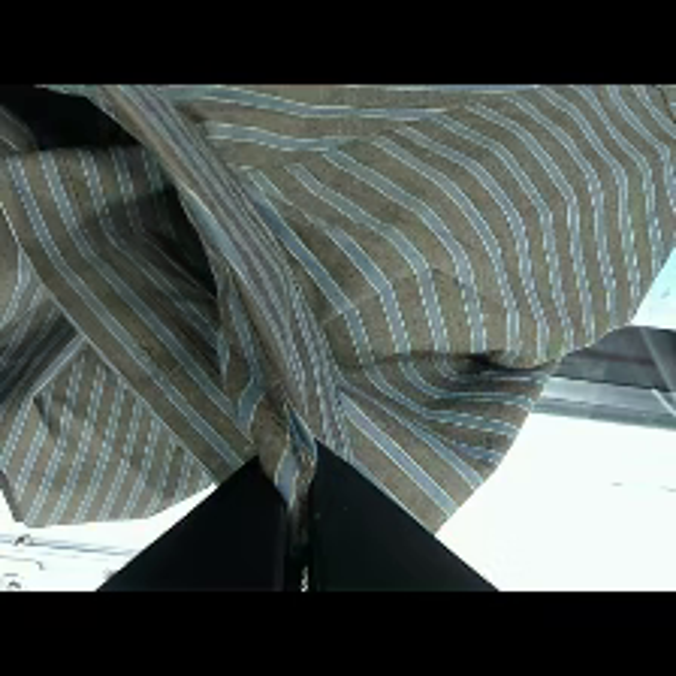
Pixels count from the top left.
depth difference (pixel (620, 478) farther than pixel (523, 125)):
12.2 centimeters
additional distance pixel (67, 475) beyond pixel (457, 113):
7.9 centimeters
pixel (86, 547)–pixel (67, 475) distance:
9.3 centimeters
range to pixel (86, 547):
43.3 centimeters
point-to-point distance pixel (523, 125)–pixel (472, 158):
2.6 centimeters
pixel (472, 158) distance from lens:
27.8 centimeters
